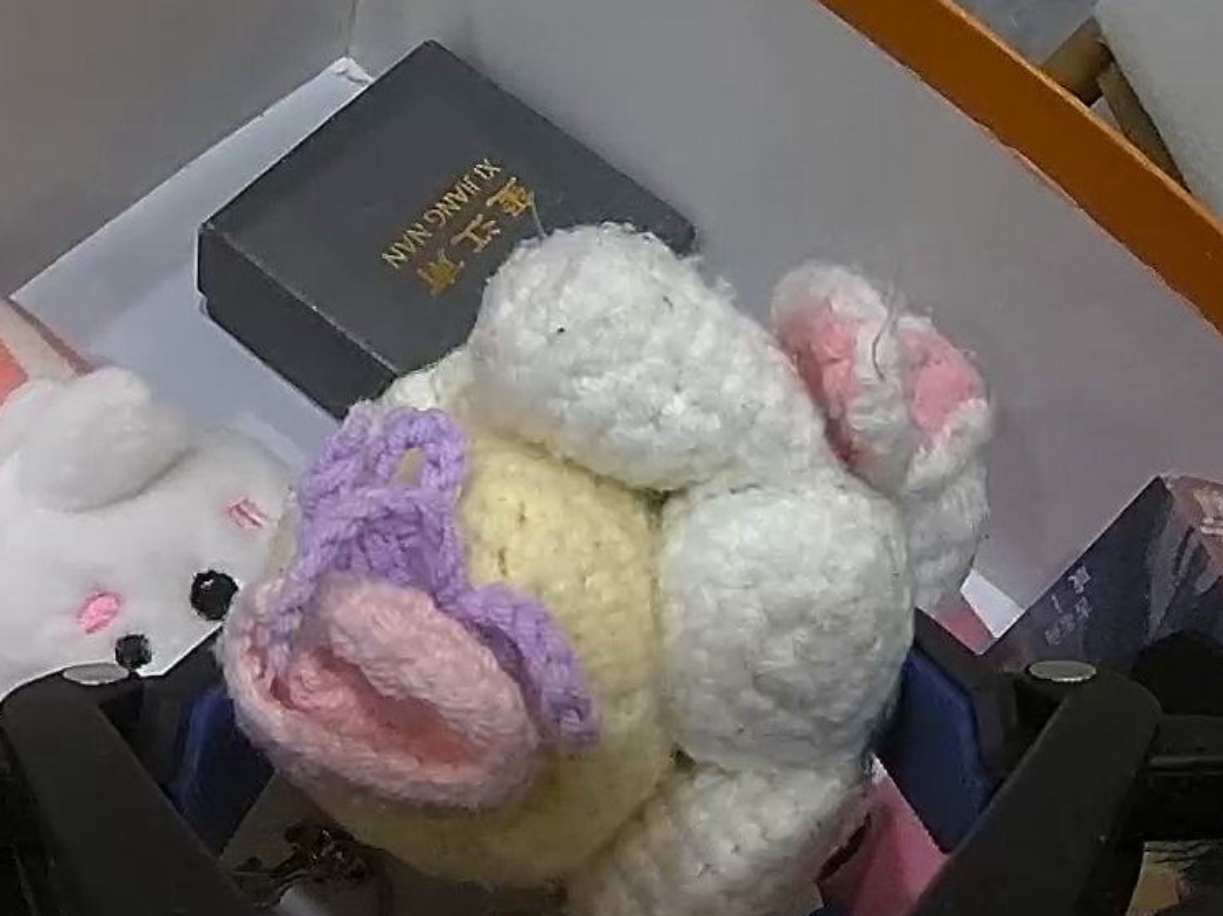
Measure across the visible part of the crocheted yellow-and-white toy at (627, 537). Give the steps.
Real span ≈ 6.4 cm
Opposite edges: (466, 878), (737, 307)
Span in pixels = √((737 - 466)² + (878 - 307)²) = 632 px
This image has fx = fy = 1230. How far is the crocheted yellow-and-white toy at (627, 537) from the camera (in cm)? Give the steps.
Distance = focal length · real span / span in pixels = 1230 · 6.4 / 632 = 12.5 cm
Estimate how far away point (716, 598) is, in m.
0.112
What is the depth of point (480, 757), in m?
0.099
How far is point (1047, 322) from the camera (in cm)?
21.8
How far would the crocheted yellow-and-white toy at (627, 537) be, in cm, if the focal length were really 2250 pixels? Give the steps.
Distance = focal length · real span / span in pixels = 2250 · 6.4 / 632 = 22.8 cm
